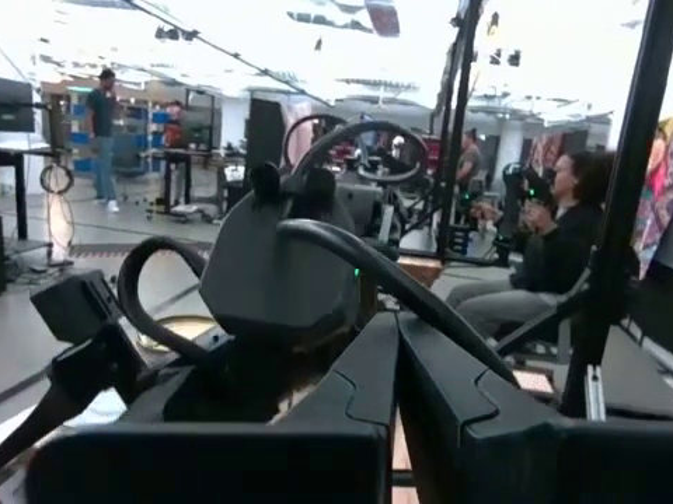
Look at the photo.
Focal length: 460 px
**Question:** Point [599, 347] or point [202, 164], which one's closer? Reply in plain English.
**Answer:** Point [599, 347], it seems.

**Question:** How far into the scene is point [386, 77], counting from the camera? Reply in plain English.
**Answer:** Its depth is about 4.85 m.

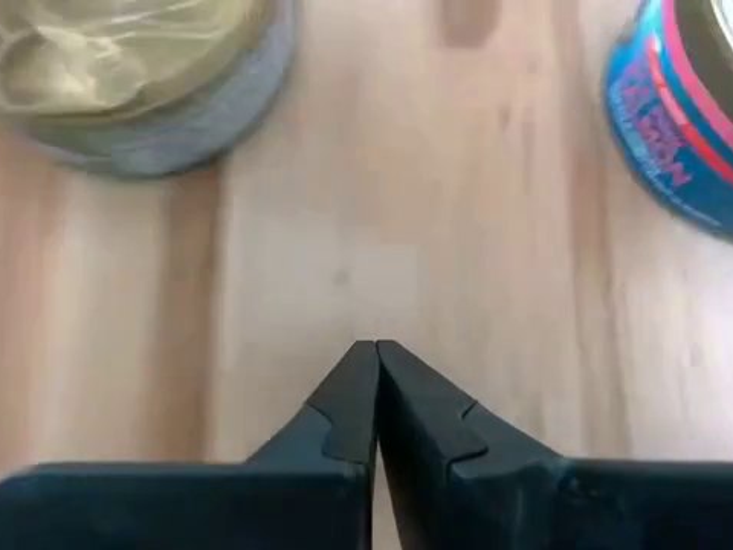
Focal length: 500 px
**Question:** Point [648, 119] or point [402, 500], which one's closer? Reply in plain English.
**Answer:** Point [402, 500], it seems.

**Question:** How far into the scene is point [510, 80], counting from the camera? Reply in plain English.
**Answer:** Its depth is about 0.14 m.

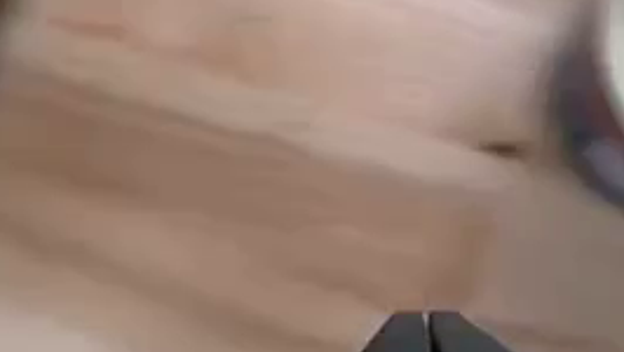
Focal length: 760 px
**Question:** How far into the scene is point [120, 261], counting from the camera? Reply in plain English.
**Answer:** Its depth is about 0.21 m.

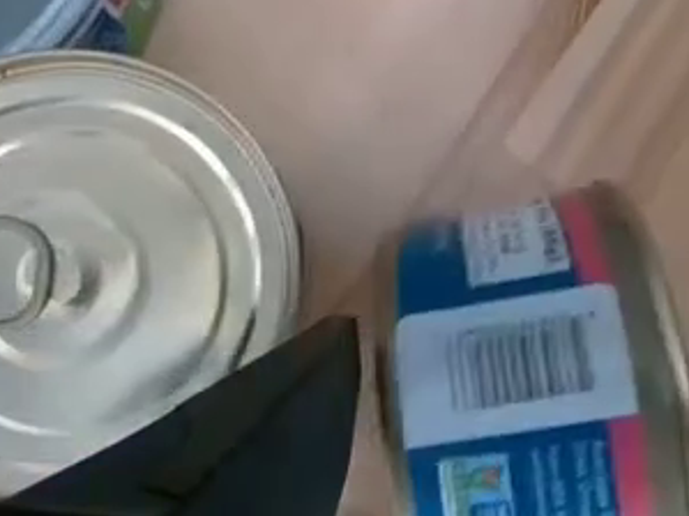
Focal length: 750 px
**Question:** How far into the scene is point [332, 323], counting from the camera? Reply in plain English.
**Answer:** Its depth is about 0.11 m.

